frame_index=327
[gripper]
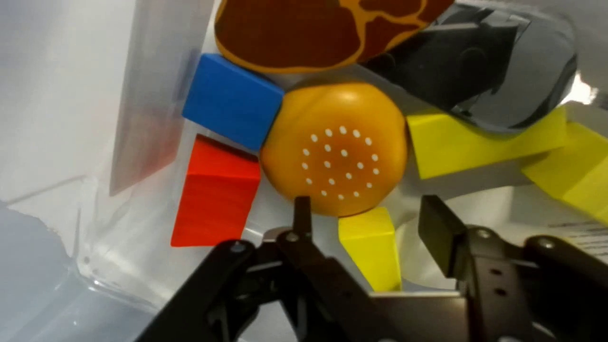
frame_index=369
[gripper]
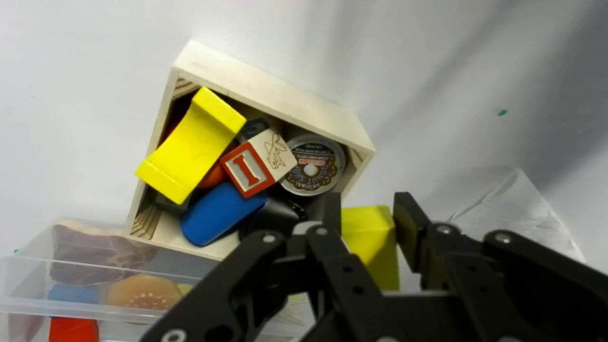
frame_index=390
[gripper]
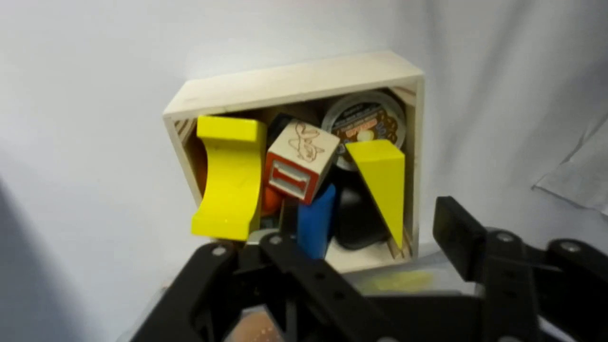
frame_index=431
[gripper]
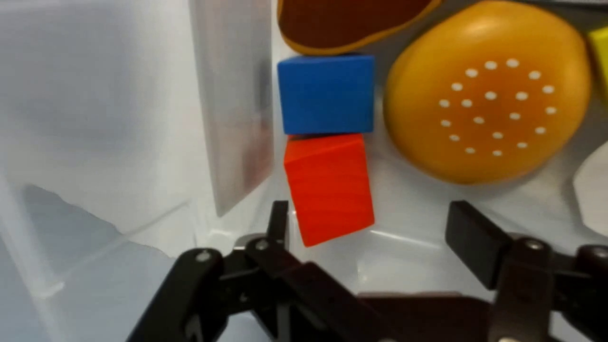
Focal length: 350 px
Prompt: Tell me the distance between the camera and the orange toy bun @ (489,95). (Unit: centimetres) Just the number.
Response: 12.0

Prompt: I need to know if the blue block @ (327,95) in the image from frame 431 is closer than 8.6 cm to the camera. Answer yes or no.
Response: no

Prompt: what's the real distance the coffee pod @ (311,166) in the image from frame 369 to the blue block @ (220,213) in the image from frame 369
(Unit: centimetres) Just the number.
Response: 7.0

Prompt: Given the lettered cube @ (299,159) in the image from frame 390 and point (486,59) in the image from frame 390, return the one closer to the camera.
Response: lettered cube @ (299,159) in the image from frame 390

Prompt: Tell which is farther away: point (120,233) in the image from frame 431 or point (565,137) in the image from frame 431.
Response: point (120,233) in the image from frame 431

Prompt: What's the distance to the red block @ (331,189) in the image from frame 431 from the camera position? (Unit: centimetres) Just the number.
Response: 13.9

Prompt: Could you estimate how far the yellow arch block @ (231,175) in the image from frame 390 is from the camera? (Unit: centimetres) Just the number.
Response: 18.4

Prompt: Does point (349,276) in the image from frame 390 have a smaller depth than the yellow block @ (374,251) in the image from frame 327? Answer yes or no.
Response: no

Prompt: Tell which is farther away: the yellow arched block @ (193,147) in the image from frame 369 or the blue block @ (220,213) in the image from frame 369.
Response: blue block

